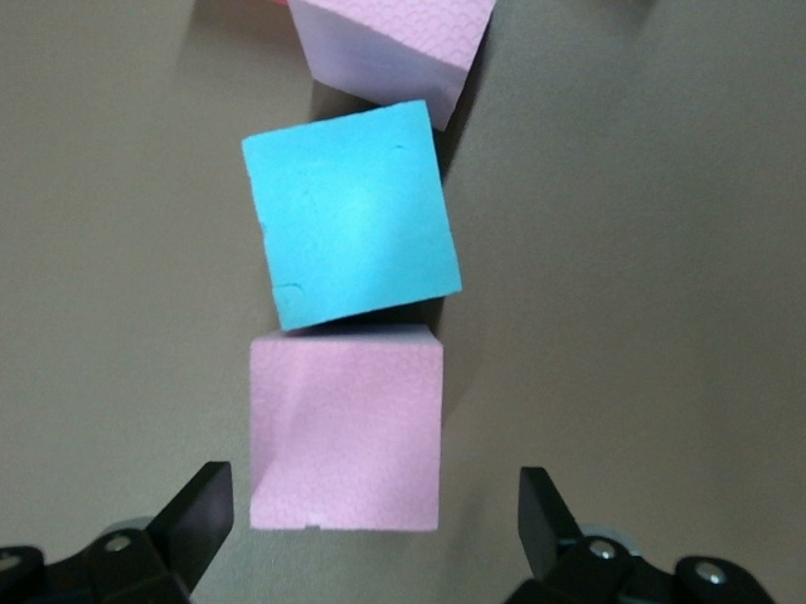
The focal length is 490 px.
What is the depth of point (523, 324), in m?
0.214
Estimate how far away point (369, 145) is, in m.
0.151
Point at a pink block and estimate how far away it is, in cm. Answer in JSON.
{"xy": [346, 434], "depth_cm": 15.1}
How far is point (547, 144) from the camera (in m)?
0.210
